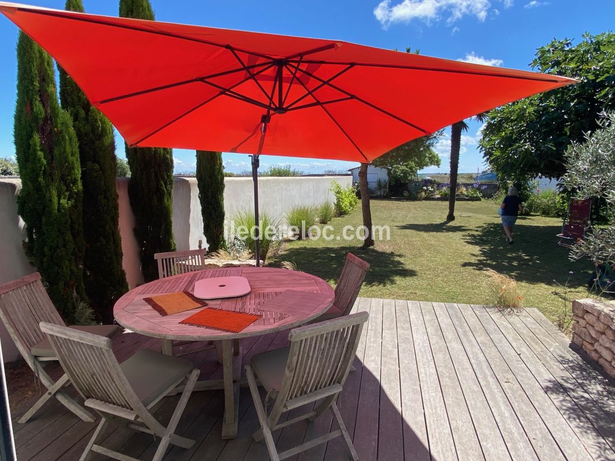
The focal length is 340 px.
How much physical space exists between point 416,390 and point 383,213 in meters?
13.3

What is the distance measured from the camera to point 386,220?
13.2 meters

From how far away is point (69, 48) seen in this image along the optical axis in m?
1.65

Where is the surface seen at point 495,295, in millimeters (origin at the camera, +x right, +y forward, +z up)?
(2432, 4348, -848)

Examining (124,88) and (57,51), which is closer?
(57,51)

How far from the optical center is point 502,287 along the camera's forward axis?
166 inches

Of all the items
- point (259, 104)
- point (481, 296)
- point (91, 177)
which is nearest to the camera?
point (259, 104)

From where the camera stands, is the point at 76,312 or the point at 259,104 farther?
the point at 76,312

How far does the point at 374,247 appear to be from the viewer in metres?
8.49

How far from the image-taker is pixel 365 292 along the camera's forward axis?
17.3 ft

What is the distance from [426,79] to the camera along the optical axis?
84.7 inches

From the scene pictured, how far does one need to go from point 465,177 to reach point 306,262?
35776 millimetres

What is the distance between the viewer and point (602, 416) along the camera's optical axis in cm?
231

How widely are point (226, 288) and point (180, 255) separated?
1.17 meters

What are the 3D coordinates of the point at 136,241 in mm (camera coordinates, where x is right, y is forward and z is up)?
(-2429, 4754, -159)

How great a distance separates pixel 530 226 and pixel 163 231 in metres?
12.2

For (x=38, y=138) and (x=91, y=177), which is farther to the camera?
(x=91, y=177)

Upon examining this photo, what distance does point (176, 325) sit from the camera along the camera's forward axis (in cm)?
190

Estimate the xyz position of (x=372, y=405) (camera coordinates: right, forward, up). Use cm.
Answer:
(47, 242, -126)

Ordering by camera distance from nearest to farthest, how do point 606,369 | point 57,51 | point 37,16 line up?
point 37,16 → point 57,51 → point 606,369

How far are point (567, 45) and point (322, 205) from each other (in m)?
8.41

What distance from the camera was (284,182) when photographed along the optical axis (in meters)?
10.4

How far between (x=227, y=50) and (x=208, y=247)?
4983 mm
